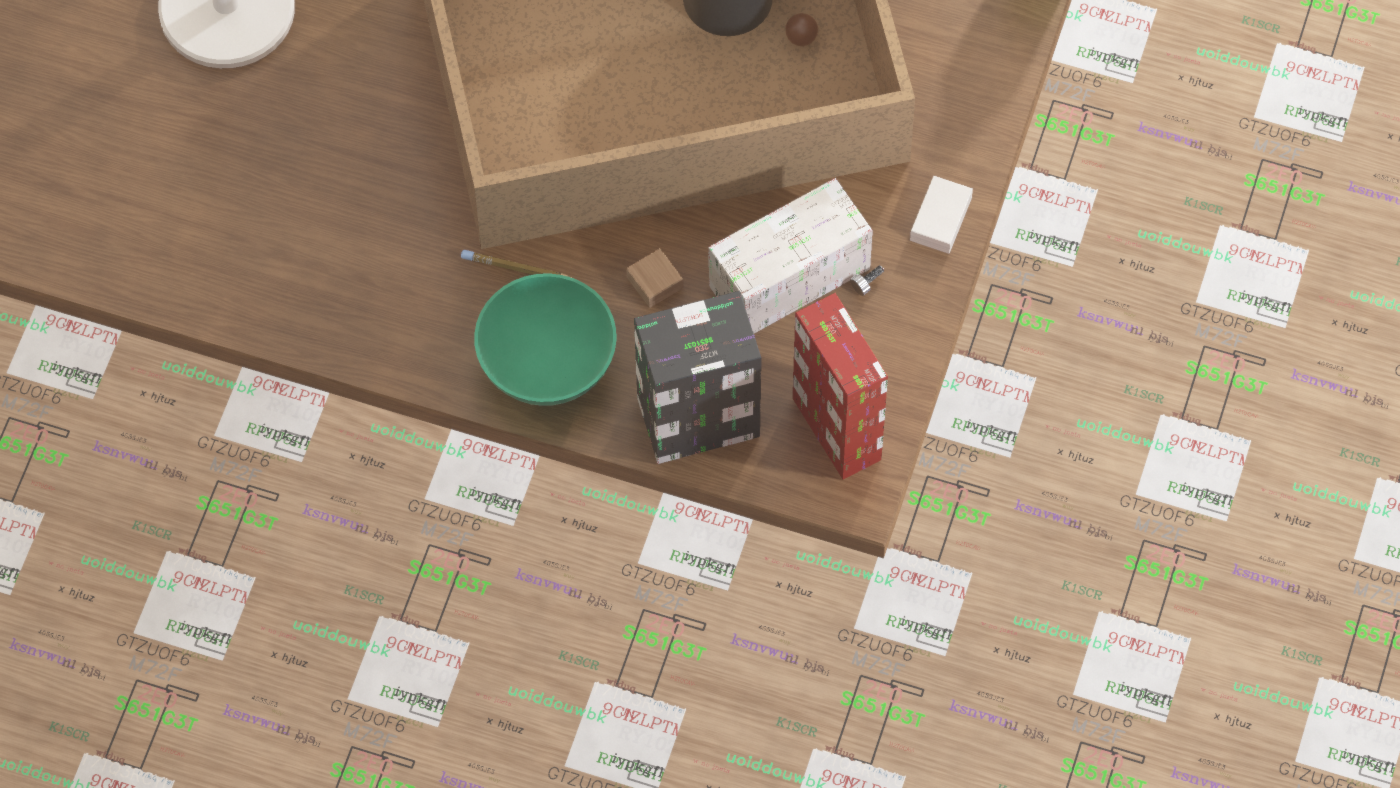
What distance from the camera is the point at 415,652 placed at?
481.8cm

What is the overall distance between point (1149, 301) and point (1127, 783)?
564mm

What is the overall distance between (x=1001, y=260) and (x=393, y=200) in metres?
1.074

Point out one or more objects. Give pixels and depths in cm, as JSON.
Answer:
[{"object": "block", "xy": [654, 278], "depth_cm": 407.1}]

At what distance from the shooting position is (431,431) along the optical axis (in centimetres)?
492.6

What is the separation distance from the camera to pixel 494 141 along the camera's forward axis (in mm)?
4149

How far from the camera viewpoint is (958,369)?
4.954 m

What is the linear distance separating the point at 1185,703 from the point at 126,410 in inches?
46.77

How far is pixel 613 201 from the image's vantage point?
4.080 meters

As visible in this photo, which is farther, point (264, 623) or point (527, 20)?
point (264, 623)

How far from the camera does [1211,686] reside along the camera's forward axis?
4797 mm

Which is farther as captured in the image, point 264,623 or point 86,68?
point 264,623

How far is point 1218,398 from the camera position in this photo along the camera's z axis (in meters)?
4.938

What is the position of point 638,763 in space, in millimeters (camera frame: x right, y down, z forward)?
(-65, 388, 4764)

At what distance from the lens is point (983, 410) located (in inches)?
194.23

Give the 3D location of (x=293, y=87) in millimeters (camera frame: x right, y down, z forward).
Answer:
(-374, -282, 4177)

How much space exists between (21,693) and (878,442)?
123.3 centimetres
